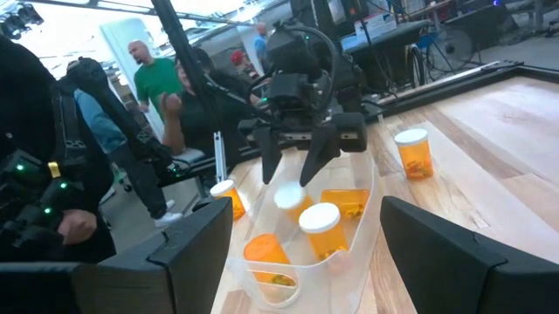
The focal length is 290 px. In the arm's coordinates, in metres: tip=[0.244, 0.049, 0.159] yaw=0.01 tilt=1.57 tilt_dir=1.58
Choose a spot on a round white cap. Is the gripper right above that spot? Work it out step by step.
Round white cap: pixel (222, 187)
Spot straight below the gripper: below the picture
Gap right in the picture: about -0.164 m
Gap up in the picture: about 0.361 m
Picture right, in the arm's axes = (cos(yaw), sin(yaw)) = (cos(0.01), sin(0.01)) = (1.000, 0.010)
Picture up, in the arm's axes = (-sin(yaw), cos(yaw)) = (-0.010, 1.000)
Move = gap right * picture right + gap up * picture up = -0.164 * (1.000, 0.010) + 0.361 * (-0.010, 1.000) = (-0.168, 0.359) m
New position = tip + move = (0.244, 0.049) + (-0.168, 0.359) = (0.076, 0.408) m
Length of the move = sqrt((-0.168)^2 + 0.359^2) = 0.396 m
Lined up (within 0.02 m)? 0.396 >= 0.02, so no
